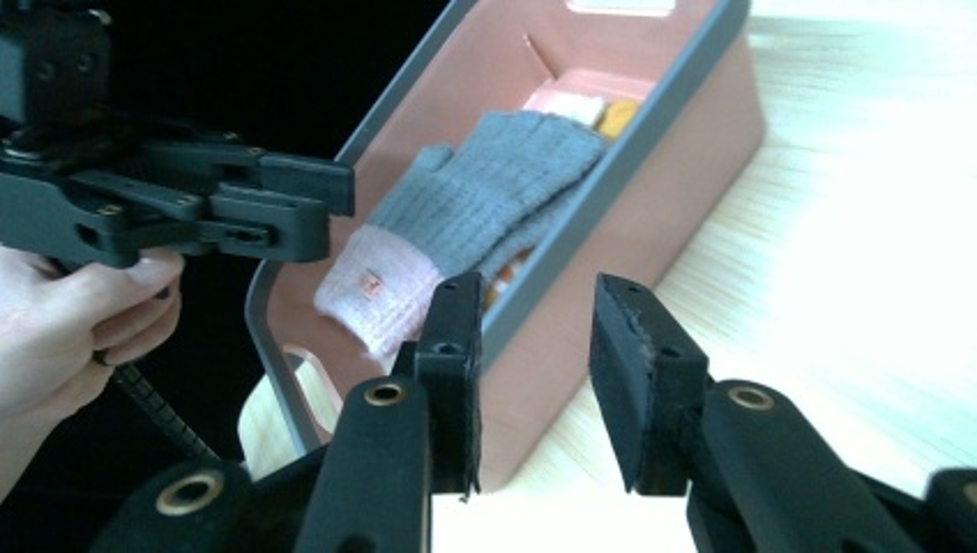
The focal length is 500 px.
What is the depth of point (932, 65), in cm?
21.1
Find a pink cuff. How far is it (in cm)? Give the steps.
Position in the image: (381, 279)
Edges: (352, 332), (409, 245)
Span in pixels = sqrt((409 - 352)^2 + (332 - 245)^2) = 104 px
Physical span: about 4.9 cm
Distance = focal length * physical span / span in pixels = 500 * 4.9 / 104 = 23.6 cm
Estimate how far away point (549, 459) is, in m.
0.238
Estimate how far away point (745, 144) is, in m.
0.232
